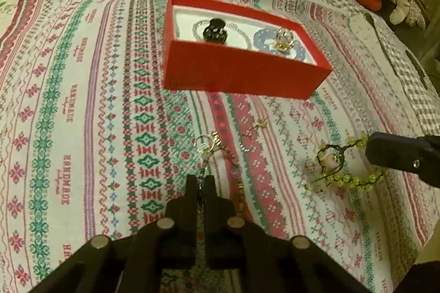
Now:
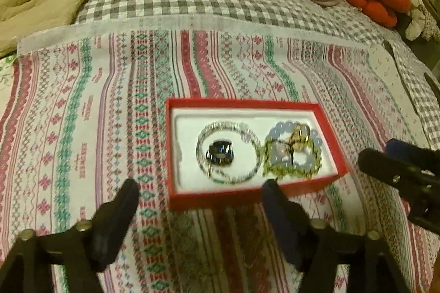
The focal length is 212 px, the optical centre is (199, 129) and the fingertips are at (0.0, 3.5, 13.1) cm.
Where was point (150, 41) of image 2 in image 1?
out of view
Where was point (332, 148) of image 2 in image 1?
[313, 52]
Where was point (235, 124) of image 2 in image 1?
[227, 22]
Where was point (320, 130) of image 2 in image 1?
[302, 44]
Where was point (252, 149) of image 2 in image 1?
[242, 40]
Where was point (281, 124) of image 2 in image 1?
[267, 29]
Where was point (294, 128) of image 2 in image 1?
[278, 32]
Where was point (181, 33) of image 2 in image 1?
out of view
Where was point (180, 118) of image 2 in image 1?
[178, 12]
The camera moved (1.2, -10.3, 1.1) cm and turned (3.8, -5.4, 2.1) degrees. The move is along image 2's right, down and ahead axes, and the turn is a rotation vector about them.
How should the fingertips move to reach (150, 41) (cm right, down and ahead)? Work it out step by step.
Match in image 1: out of view, so can't triangulate
Depth ≈ 29.9 cm
Right of the camera ≈ -7.4 cm
Down from the camera ≈ -13.5 cm
From the fingertips = (right, down, depth) − fingertips = (-7.4, -13.5, 29.9) − (0.0, 3.5, 13.1) = (-7.4, -17.0, 16.8) cm
Would the fingertips close on that exact spot? no
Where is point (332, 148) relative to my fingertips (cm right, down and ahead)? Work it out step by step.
Match in image 1: (313, 52)
Lens distortion: too large to triangulate
Depth ≈ 19.9 cm
Right of the camera ≈ 14.7 cm
Down from the camera ≈ 2.0 cm
From the fingertips = (right, down, depth) − fingertips = (14.7, 2.0, 19.9) − (0.0, 3.5, 13.1) = (14.7, -1.5, 6.8) cm
Would the fingertips close on that exact spot? no
